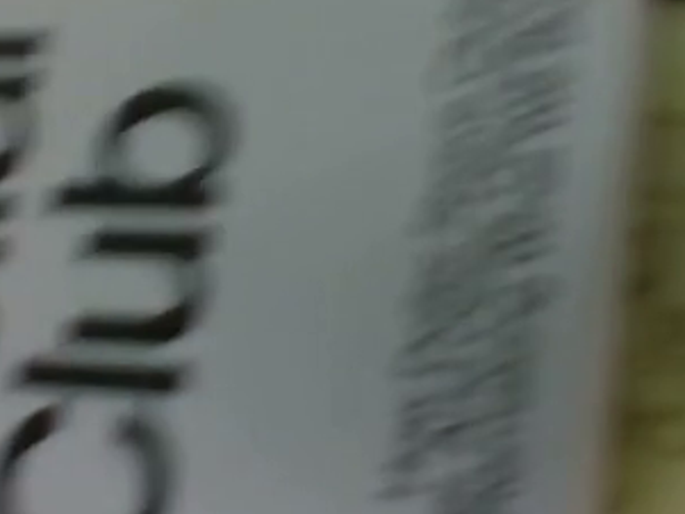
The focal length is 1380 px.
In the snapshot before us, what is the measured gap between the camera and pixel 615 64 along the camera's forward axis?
0.156 m

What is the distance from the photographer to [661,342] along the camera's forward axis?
16.9 centimetres

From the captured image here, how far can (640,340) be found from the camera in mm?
170

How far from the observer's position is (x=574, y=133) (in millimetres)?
155

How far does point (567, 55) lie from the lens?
0.158 m
